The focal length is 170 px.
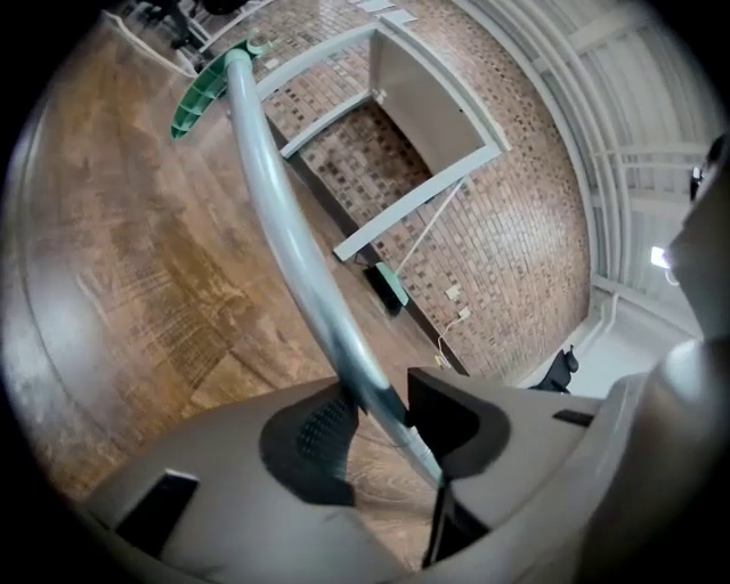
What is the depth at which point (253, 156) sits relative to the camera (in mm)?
73

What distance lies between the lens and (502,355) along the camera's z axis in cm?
157.6

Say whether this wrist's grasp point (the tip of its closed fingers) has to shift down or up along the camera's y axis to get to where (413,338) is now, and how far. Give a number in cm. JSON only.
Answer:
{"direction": "down", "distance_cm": 17.2}

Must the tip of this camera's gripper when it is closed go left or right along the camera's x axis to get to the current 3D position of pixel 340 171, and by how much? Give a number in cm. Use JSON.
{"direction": "left", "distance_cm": 20.2}

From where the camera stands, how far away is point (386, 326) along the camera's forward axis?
505 mm

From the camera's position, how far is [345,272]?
1.659 ft

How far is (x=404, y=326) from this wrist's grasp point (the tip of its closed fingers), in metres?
0.67

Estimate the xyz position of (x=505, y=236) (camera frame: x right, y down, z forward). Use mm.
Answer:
(1050, -411, 1125)

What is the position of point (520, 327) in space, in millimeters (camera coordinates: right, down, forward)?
(1571, 416, 1467)

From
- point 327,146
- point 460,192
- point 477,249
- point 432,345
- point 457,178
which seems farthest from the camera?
point 432,345

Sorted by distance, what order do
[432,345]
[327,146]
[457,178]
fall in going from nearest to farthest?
[457,178] → [327,146] → [432,345]

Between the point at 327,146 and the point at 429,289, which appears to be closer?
the point at 327,146

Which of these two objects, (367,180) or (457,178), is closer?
(457,178)

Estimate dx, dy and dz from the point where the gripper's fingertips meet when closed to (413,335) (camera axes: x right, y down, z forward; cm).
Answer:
(19.3, 17.7, 70.0)

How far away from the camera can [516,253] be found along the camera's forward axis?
1.18 meters

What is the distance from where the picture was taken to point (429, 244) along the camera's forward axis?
3.666ft

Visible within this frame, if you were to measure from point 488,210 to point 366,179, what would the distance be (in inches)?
35.15

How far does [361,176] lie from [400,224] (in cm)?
39.1

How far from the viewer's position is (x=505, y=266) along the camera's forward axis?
1.21m

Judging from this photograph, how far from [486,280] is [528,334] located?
1.08 meters

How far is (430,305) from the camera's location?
127.7 cm

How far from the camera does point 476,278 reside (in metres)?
1.23

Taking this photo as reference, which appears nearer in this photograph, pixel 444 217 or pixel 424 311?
pixel 444 217

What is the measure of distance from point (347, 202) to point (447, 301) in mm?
1020

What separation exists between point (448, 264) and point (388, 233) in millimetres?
493

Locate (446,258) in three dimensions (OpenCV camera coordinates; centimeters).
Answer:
(52.8, -21.7, 115.9)

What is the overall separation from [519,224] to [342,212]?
4.516 feet
